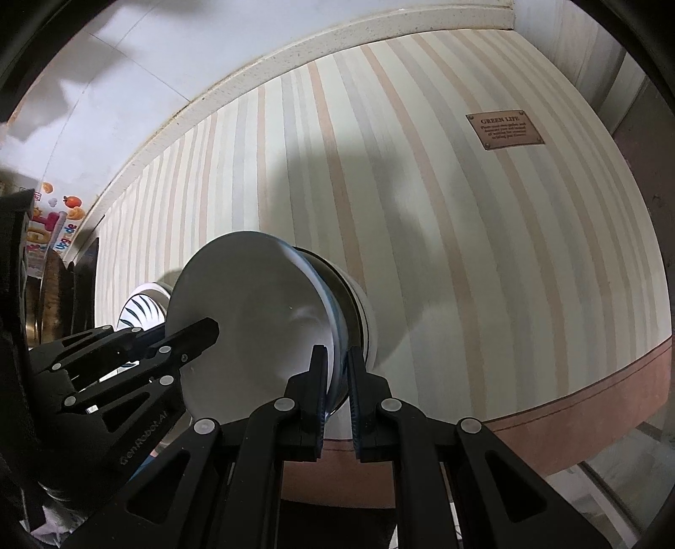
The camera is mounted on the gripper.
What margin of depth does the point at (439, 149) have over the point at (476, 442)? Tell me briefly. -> It's 14.7cm deeper.
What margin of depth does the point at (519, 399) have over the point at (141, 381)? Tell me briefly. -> It's 7.7cm deeper.
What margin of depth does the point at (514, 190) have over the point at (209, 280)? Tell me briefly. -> It's 4.4cm deeper.
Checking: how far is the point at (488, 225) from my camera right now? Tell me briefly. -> Somewhere near 18.4cm.
